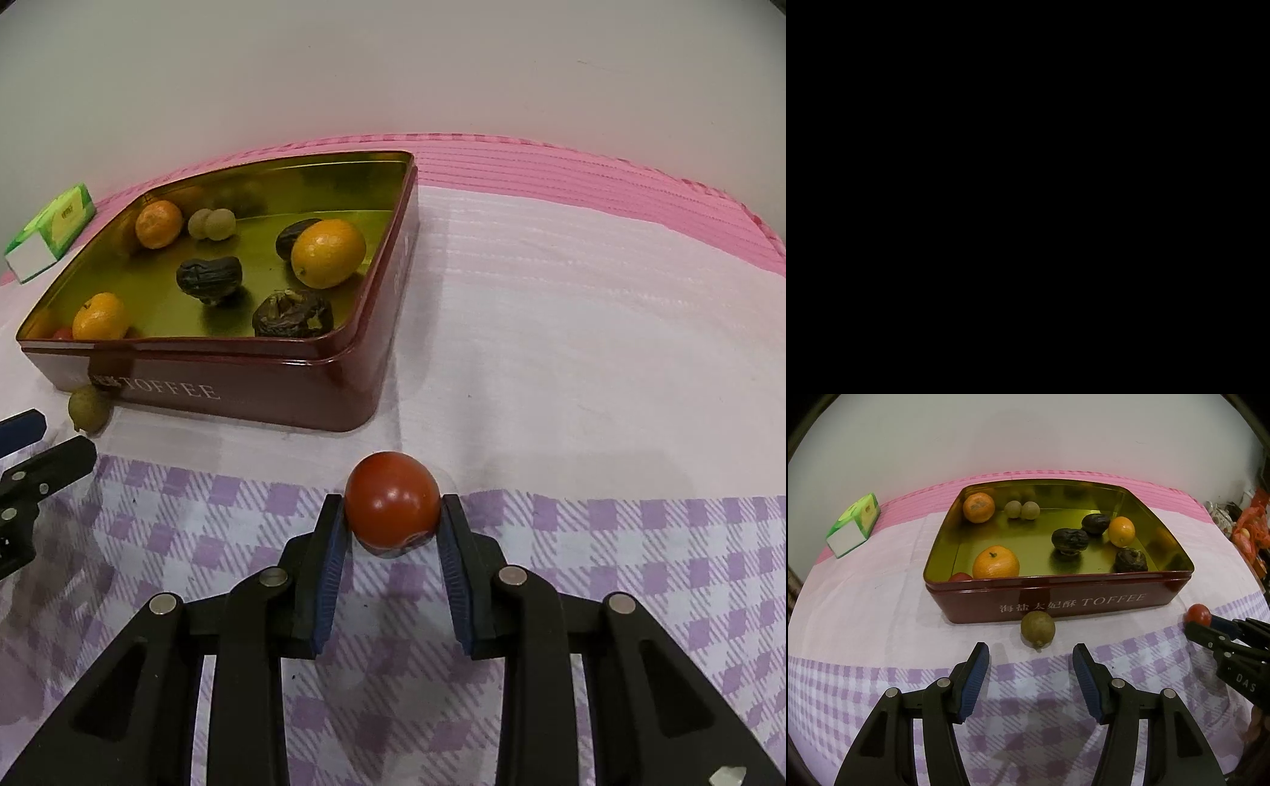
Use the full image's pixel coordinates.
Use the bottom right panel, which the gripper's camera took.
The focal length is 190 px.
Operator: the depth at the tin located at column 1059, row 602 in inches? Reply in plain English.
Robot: Roughly 5.2 inches from the viewpoint.
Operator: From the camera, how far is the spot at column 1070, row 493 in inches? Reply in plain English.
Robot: Roughly 9.1 inches.
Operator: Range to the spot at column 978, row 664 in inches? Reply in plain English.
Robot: The spot at column 978, row 664 sits about 3.8 inches away.
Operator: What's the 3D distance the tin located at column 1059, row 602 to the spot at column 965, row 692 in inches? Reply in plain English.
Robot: I'd say 3.5 inches.
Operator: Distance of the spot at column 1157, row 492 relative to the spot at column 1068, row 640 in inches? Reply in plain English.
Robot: About 19.1 inches, straight-line.
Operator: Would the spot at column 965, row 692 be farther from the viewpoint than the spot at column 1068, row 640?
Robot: no
